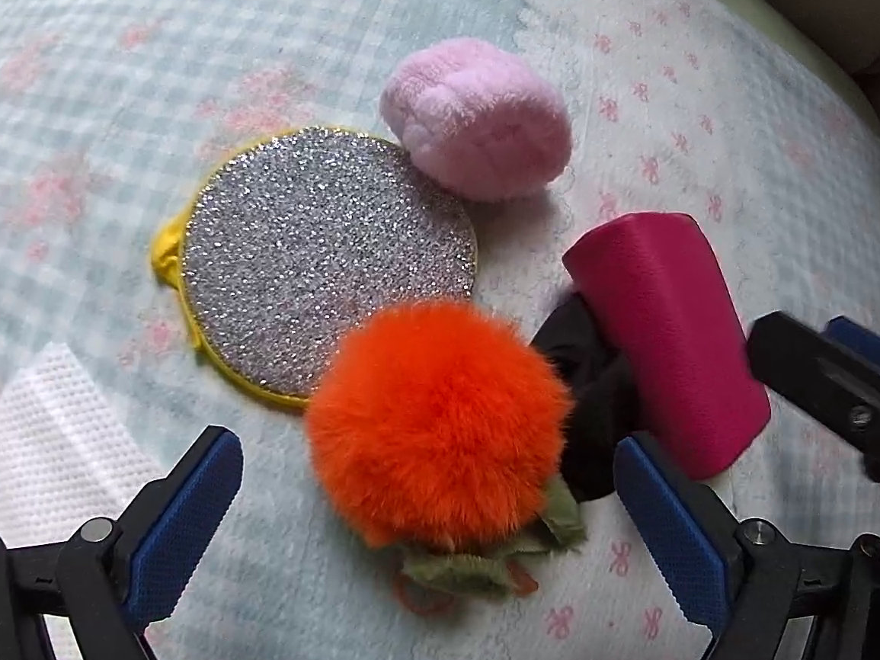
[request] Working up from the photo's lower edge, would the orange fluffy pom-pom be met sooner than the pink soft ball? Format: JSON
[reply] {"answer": "yes"}
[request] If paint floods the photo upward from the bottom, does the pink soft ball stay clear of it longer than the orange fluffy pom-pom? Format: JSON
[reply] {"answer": "yes"}
